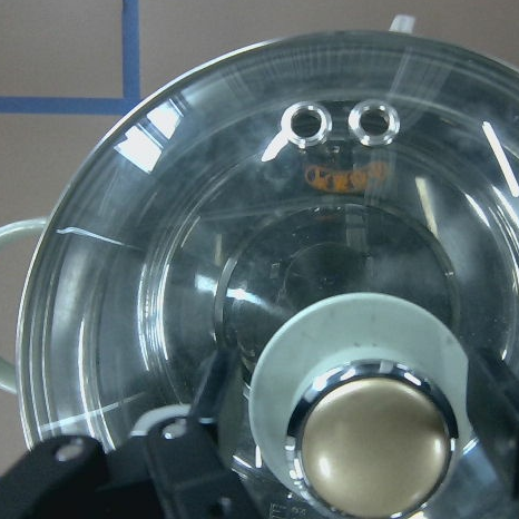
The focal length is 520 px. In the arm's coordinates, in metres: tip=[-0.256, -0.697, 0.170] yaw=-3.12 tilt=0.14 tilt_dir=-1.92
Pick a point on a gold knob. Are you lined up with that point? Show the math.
Gold knob: at (373, 433)
Going straight down, the gripper lands at: (355, 376)
Offset right in the picture ≈ 0.002 m
Offset up in the picture ≈ -0.006 m
Picture right, in the arm's axes = (cos(yaw), sin(yaw)) = (cos(-3.12), sin(-3.12)) = (-1.000, -0.022)
Picture up, in the arm's axes = (-sin(yaw), cos(yaw)) = (0.022, -1.000)
Move = offset right · picture right + offset up · picture up = 0.002 · (-1.000, -0.022) + (-0.006) · (0.022, -1.000) = (-0.002, 0.006) m
Target = tip + move = (-0.256, -0.697) + (-0.002, 0.006) = (-0.258, -0.691) m
Length of the move = √((-0.002)² + 0.006²) = 0.006 m
Lined up (within 0.02 m)? 0.006 < 0.02, so yes
